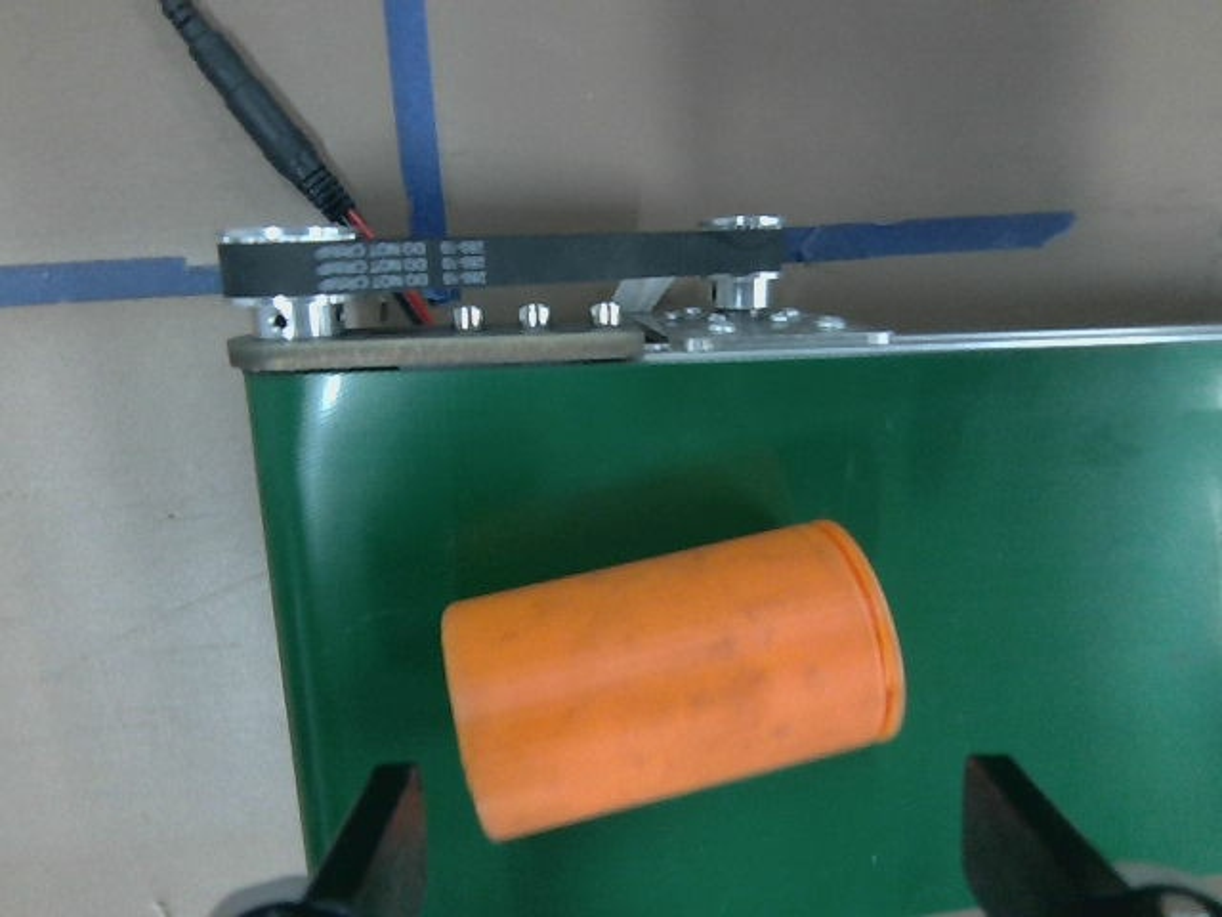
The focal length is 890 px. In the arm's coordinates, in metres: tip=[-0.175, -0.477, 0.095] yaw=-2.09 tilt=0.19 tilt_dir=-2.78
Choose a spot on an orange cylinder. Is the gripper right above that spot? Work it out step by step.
Orange cylinder: pixel (671, 681)
Where the gripper would land: (682, 772)
Gap right in the image ≈ -0.001 m
Gap up in the image ≈ 0.018 m
Image right, in the arm's axes = (cos(yaw), sin(yaw)) = (cos(-2.09), sin(-2.09)) = (-0.496, -0.868)
Image up, in the arm's axes = (-sin(yaw), cos(yaw)) = (0.868, -0.496)
Move = gap right × image right + gap up × image up = -0.001 × (-0.496, -0.868) + 0.018 × (0.868, -0.496) = (0.016, -0.008) m
New position = tip + move = (-0.175, -0.477) + (0.016, -0.008) = (-0.159, -0.485) m
Distance to move = √(0.016² + (-0.008)²) = 0.018 m
Lined up (within 0.02 m)? 0.018 < 0.02, so yes
